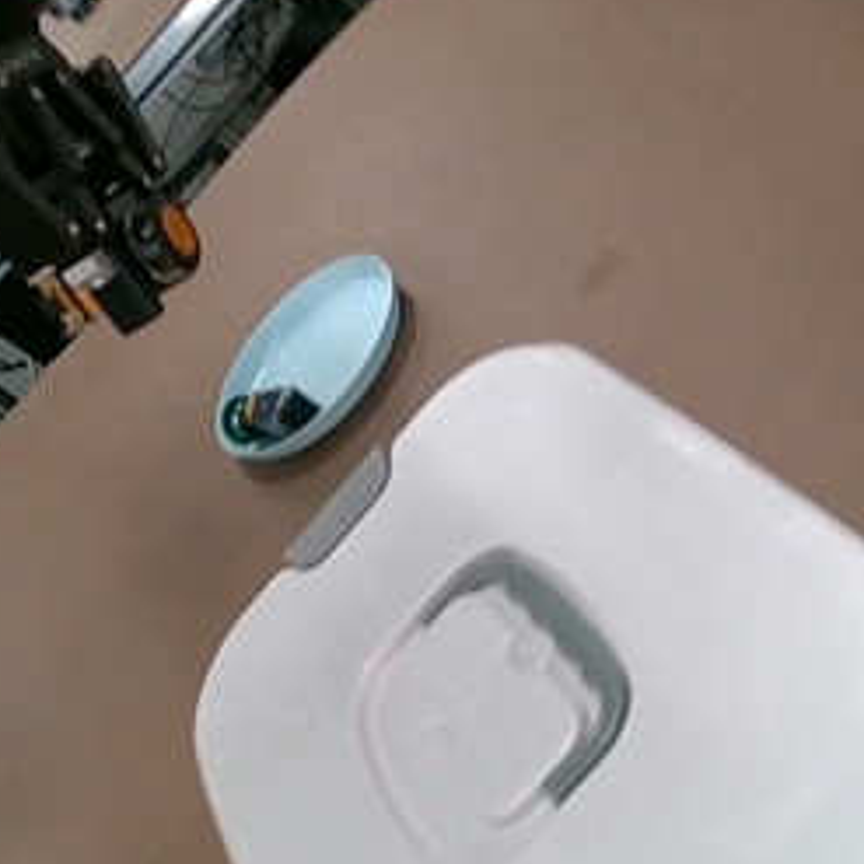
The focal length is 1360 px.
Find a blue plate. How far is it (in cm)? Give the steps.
Pixel: (323, 344)
Edge pixels: (234, 457), (387, 266)
Size in pixels = √((387 − 234)² + (457 − 266)²) = 245 px
True size ≈ 18.4 cm
Depth = focal length × true size / size in pixels = 1360 × 18.4 / 245 = 102.1 cm
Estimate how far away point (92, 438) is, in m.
1.27
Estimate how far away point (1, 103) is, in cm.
50.4
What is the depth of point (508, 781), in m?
0.43
